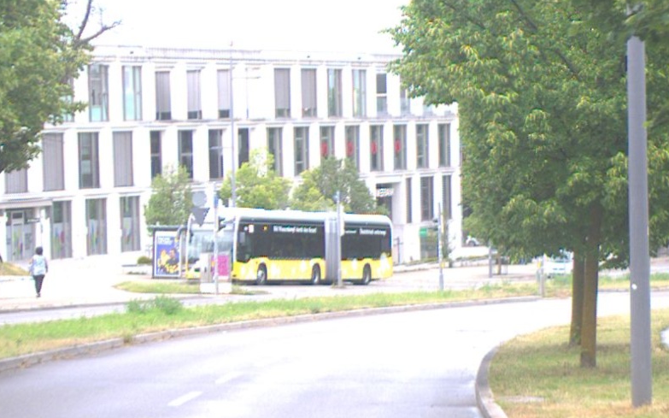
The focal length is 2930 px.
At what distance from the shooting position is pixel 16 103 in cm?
4392

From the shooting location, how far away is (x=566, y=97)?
3430 centimetres

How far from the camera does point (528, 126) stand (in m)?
33.8

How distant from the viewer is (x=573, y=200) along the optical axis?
34.3 m
